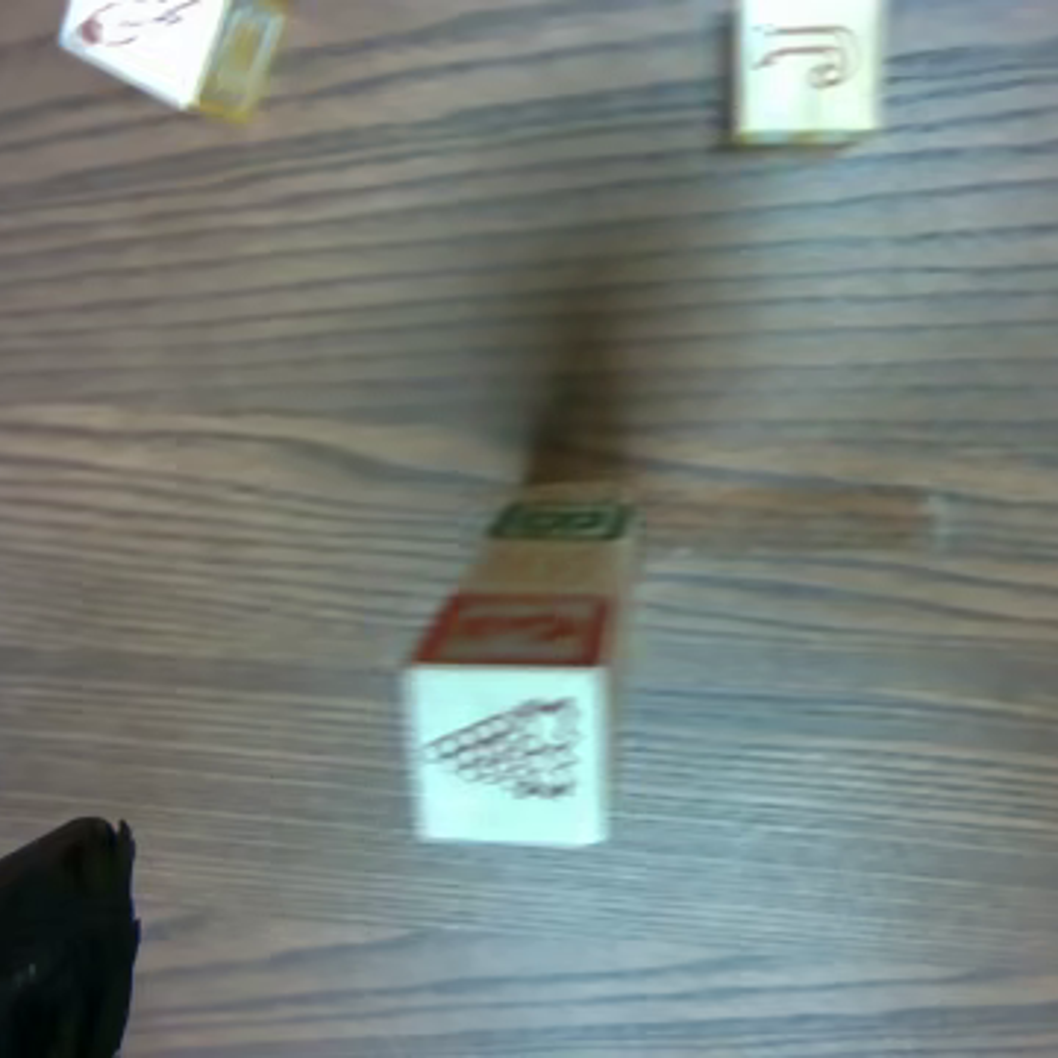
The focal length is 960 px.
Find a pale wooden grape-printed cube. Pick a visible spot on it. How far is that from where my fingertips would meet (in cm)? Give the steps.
Where the fingertips would meet: at (636, 875), depth ≈ 9.5 cm
Pale wooden grape-printed cube: at (806, 98), depth ≈ 19.7 cm
Forward = object depth - fingertip depth = 19.7 - 9.5 = 10.2 cm
Right of the fingertips ≈ 3.5 cm
Down from the fingertips ≈ -12.4 cm
Distance = √(forward² + right² + down²) = √(10.2² + 3.5² + (-12.4)²) = 16.4 cm
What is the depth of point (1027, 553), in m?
0.254
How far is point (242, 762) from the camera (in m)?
0.287
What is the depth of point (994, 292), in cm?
23.4
